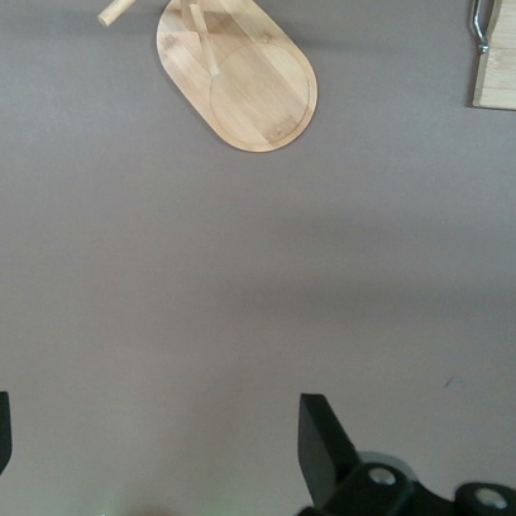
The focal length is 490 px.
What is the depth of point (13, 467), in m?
0.70
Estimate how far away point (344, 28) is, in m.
0.58
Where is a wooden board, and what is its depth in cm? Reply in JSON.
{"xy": [258, 104], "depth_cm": 59.3}
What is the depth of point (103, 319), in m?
0.65
